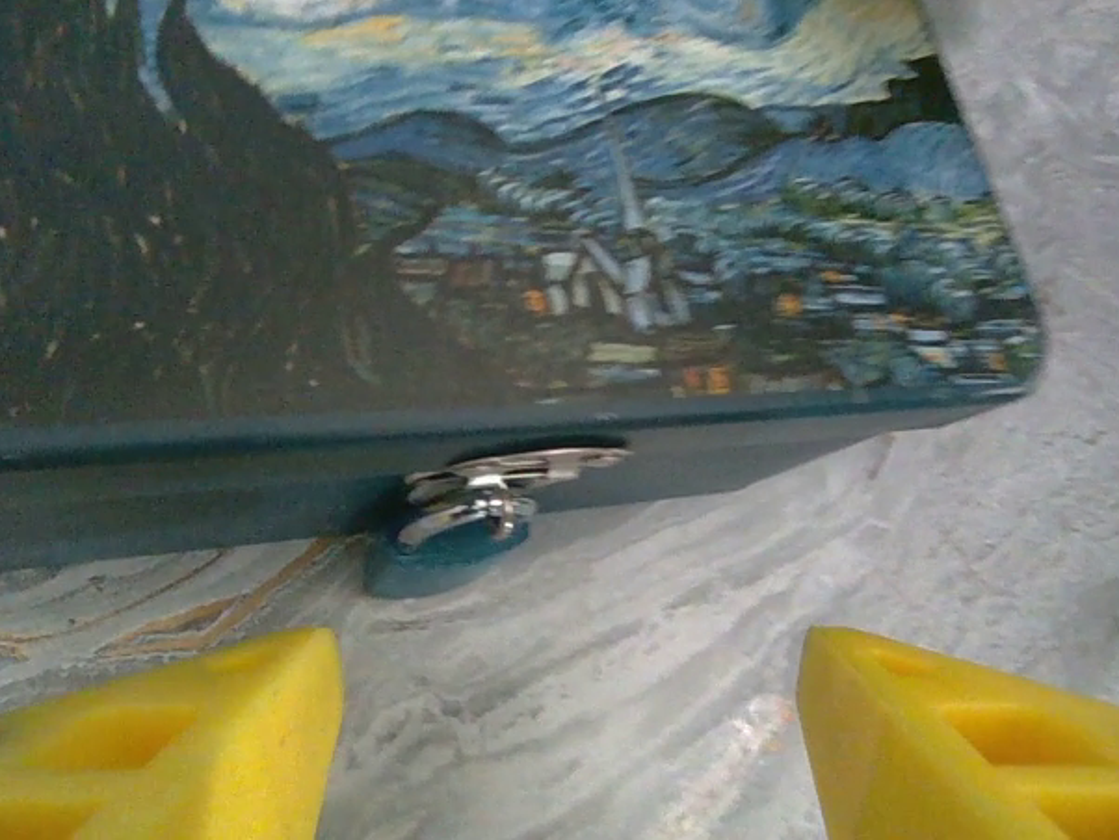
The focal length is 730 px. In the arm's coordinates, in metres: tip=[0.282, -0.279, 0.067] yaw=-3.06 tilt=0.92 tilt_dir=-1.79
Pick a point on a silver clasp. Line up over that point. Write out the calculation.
Silver clasp: at (513, 469)
Where the gripper would land: (470, 682)
Error right in the image ≈ -0.010 m (measured parallel to the ground, though from here the point appears right of the landing spot)
Error up in the image ≈ 0.023 m
Image right, in the arm's axes = (cos(yaw), sin(yaw)) = (cos(-3.06), sin(-3.06)) = (-0.997, -0.082)
Image up, in the arm's axes = (-sin(yaw), cos(yaw)) = (0.082, -0.997)
Move = error right * image right + error up * image up = -0.010 * (-0.997, -0.082) + 0.023 * (0.082, -0.997) = (0.012, -0.022) m
Target = tip + move = (0.282, -0.279) + (0.012, -0.022) = (0.294, -0.301) m
Distance to move = sqrt(0.012^2 + (-0.022)^2) = 0.025 m
Already lined up (within 0.02 m)? 0.025 >= 0.02, so no
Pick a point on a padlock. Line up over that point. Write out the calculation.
Padlock: at (450, 552)
Where the gripper would land: (470, 682)
Error right in the image ≈ -0.012 m
Error up in the image ≈ 0.018 m
Image right, in the arm's axes = (cos(yaw), sin(yaw)) = (cos(-3.06), sin(-3.06)) = (-0.997, -0.082)
Image up, in the arm's axes = (-sin(yaw), cos(yaw)) = (0.082, -0.997)
Move = error right * image right + error up * image up = -0.012 * (-0.997, -0.082) + 0.018 * (0.082, -0.997) = (0.013, -0.017) m
Target = tip + move = (0.282, -0.279) + (0.013, -0.017) = (0.295, -0.296) m
Distance to move = sqrt(0.013^2 + (-0.017)^2) = 0.021 m
Already lined up (within 0.02 m)? 0.021 >= 0.02, so no
